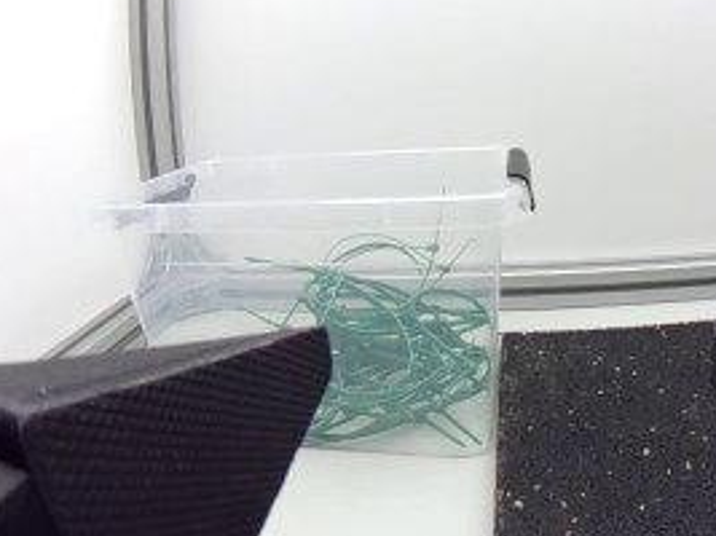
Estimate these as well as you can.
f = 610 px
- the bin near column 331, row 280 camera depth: 35 cm.
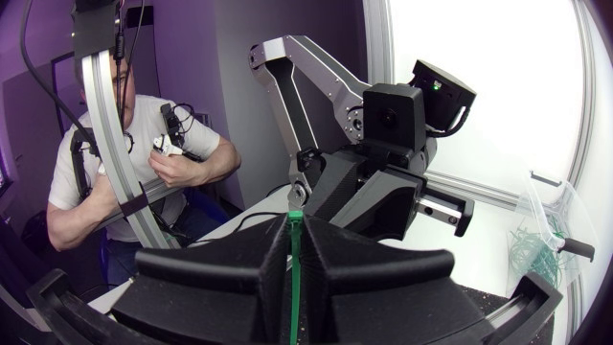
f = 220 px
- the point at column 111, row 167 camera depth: 15 cm.
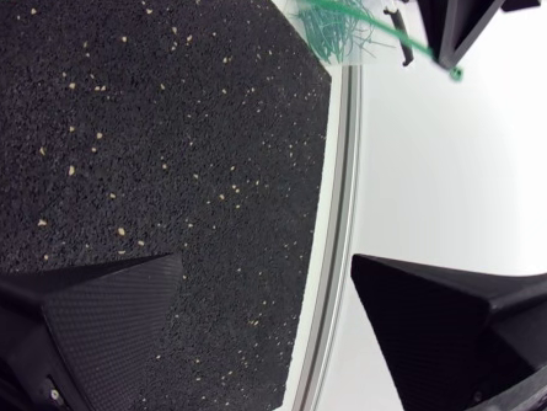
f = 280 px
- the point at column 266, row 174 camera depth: 33 cm.
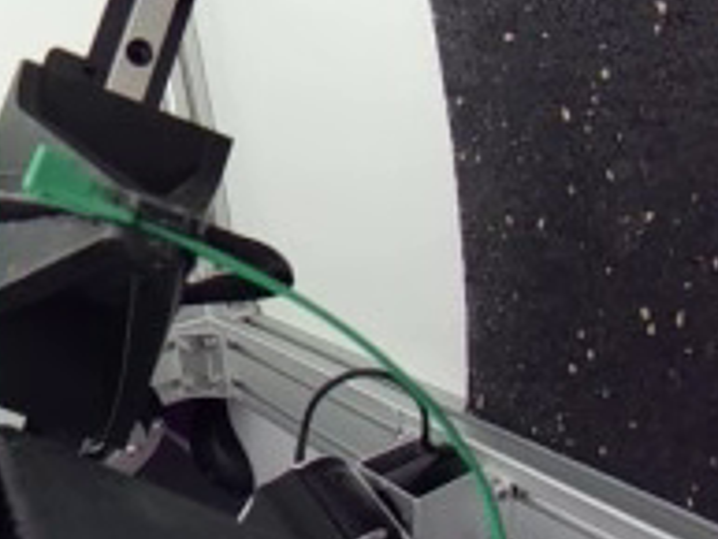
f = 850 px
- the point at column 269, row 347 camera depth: 74 cm.
